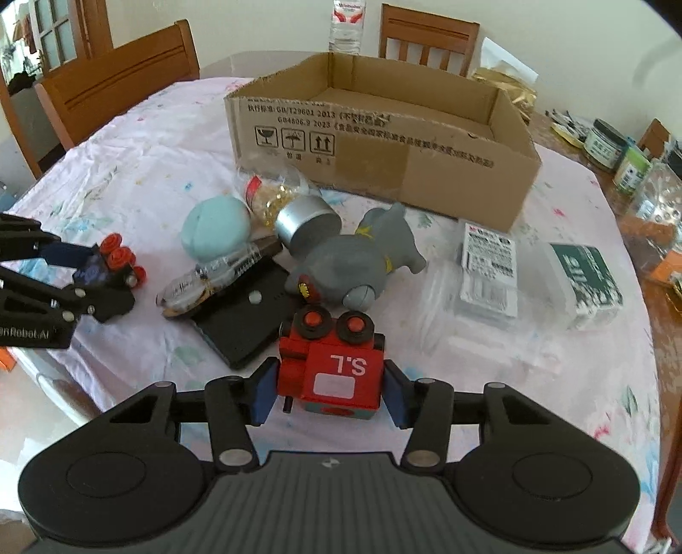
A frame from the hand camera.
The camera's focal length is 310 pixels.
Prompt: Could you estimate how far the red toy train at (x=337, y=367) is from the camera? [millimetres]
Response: about 123 mm

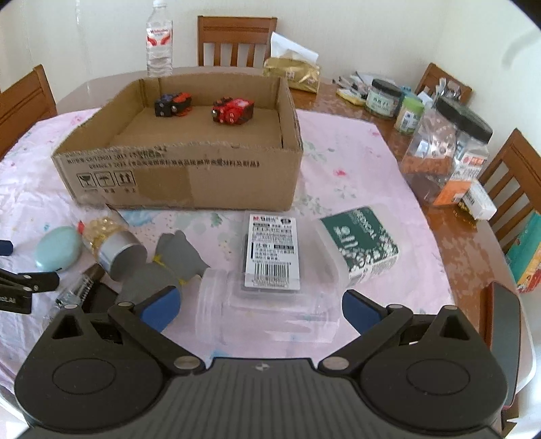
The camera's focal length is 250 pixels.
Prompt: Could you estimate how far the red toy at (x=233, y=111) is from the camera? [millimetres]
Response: about 322 mm

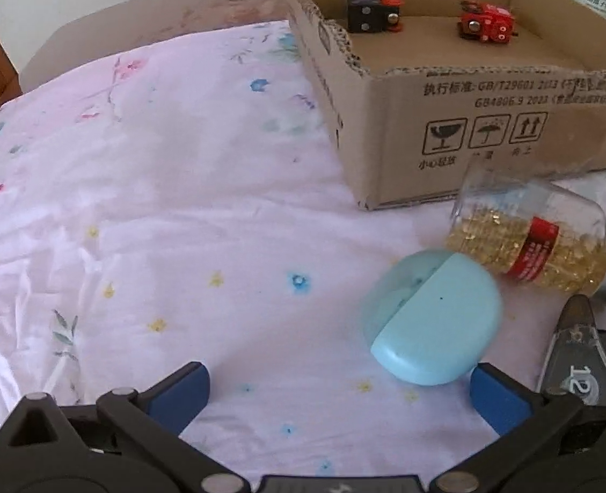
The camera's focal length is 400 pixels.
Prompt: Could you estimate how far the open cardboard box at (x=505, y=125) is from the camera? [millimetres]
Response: about 162 mm

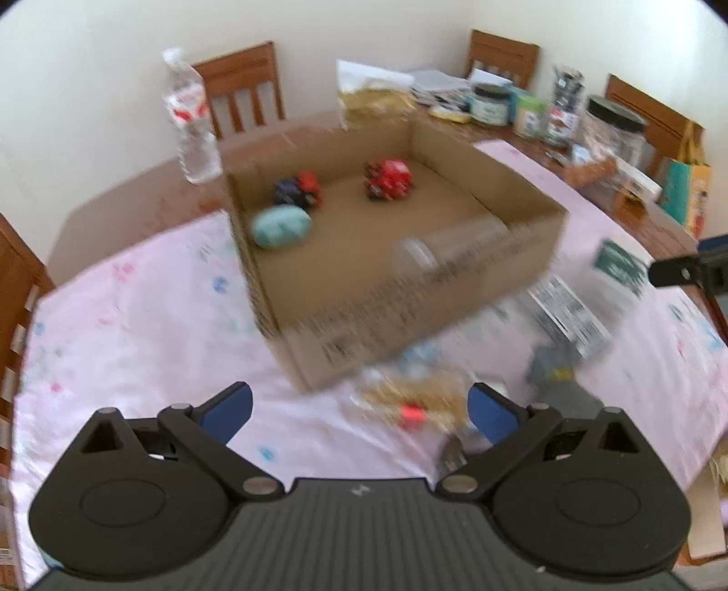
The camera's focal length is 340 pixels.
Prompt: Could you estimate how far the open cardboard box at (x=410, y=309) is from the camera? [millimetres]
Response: about 214 mm

